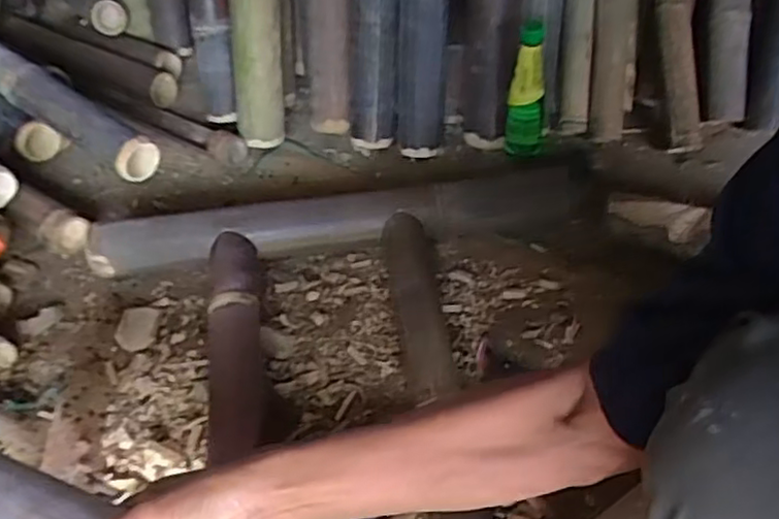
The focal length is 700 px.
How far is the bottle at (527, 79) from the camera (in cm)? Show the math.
Opposite edges: (528, 18), (523, 155)
True span ~ 20.0 cm
Span in pixels = sqrt((528 - 523)**2 + (155 - 18)**2) = 137 px
Depth = focal length * true span / span in pixels = 700 * 20.0 / 137 = 102.2 cm
